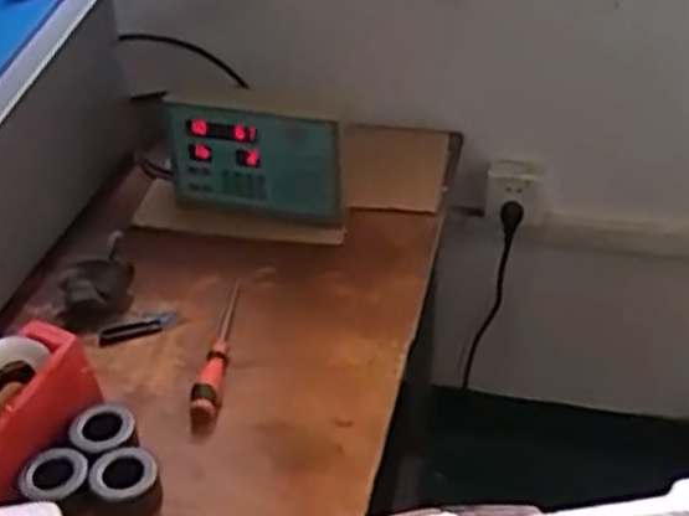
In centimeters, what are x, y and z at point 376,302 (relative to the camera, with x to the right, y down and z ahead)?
(3.6, 4.9, 104.1)

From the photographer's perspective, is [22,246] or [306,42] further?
[306,42]

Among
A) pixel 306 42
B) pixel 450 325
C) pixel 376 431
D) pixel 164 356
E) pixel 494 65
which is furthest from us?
pixel 450 325

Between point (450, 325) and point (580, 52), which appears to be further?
point (450, 325)

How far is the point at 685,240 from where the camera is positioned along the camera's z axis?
1.358m

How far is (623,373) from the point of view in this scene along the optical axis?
1.622 meters

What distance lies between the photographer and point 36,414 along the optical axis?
839 millimetres

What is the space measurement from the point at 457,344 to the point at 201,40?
65.2 centimetres

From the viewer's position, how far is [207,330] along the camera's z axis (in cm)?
103.9

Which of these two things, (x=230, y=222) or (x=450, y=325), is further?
(x=450, y=325)

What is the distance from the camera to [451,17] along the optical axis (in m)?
1.258

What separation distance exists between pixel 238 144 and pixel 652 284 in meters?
0.703

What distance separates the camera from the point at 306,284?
3.561 ft

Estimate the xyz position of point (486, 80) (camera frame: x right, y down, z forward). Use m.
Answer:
(0.196, -0.247, 1.300)

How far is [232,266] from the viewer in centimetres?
111.6

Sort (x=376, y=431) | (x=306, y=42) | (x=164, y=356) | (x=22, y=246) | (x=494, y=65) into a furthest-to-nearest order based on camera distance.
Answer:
(x=306, y=42)
(x=494, y=65)
(x=22, y=246)
(x=164, y=356)
(x=376, y=431)

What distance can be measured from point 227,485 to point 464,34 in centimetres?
70.5

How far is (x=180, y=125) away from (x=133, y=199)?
181mm

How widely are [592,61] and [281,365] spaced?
0.562 m

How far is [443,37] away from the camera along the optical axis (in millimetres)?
1285

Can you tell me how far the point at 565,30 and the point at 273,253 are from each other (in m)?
0.459

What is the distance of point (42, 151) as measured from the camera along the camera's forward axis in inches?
44.59

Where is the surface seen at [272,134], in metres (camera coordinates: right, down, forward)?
(-0.085, -0.145, 1.101)
